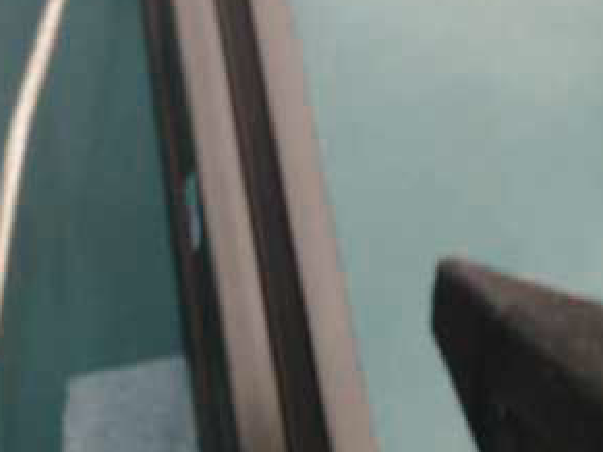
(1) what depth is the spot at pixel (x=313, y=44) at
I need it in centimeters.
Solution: 25.5
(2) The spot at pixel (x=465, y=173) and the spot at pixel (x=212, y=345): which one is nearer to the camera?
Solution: spot at pixel (x=212, y=345)
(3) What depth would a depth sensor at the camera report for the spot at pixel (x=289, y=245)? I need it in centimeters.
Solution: 18.9
